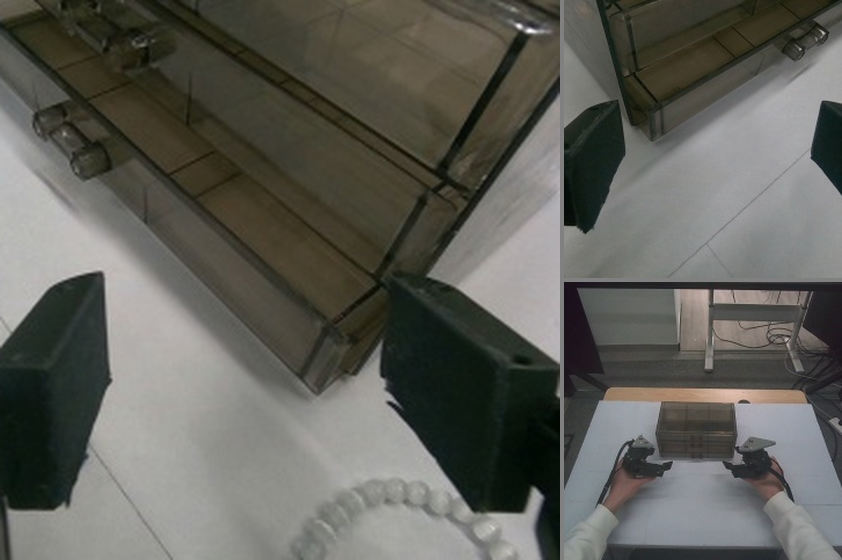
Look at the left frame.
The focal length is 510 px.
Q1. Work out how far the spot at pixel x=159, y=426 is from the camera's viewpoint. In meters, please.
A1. about 0.132 m

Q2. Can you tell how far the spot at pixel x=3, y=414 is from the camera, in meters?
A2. about 0.063 m

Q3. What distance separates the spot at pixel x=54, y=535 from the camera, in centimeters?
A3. about 11.2 cm

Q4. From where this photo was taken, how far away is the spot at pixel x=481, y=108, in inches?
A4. about 3.4 in

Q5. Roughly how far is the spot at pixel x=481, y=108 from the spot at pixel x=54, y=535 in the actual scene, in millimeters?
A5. about 125 mm

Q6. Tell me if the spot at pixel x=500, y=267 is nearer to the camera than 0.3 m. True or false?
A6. true

